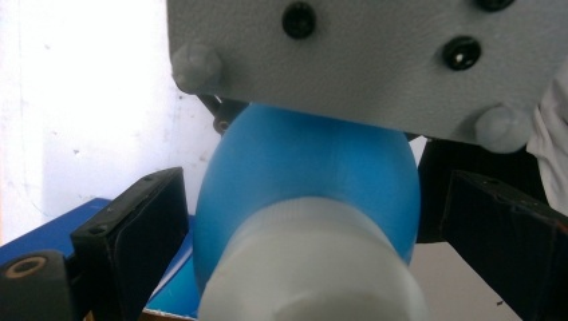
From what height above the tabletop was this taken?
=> approx. 34.3 centimetres
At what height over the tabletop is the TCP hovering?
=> approx. 23.5 centimetres
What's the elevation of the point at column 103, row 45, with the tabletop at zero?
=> approx. 0.0 centimetres
